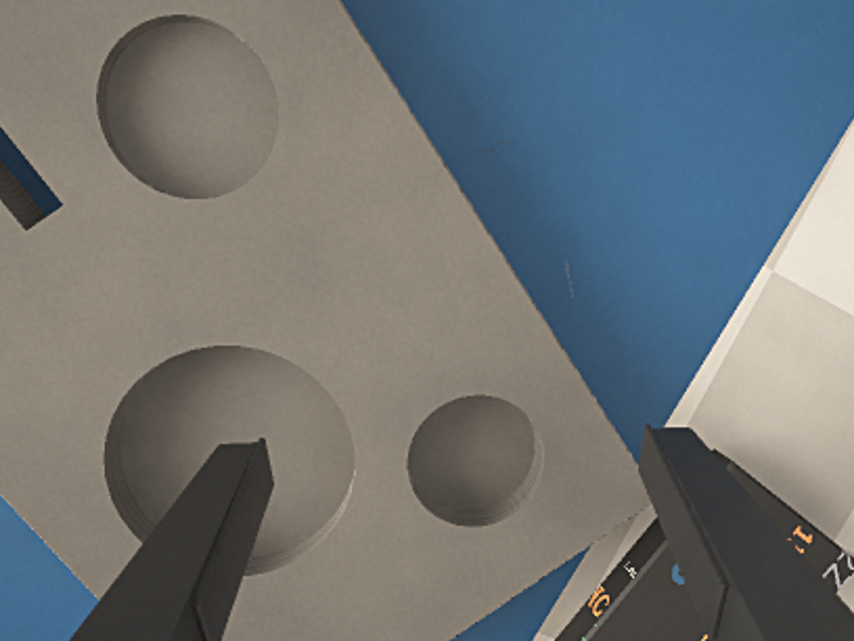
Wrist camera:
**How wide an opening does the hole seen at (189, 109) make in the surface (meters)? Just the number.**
0.031

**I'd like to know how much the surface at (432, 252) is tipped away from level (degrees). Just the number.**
0

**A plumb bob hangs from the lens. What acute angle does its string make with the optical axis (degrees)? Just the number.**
9

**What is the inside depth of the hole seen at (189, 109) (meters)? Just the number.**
0.004

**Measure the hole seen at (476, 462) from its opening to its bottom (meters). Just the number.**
0.008

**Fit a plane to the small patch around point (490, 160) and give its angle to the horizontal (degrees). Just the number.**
0

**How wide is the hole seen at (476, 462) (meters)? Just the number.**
0.028

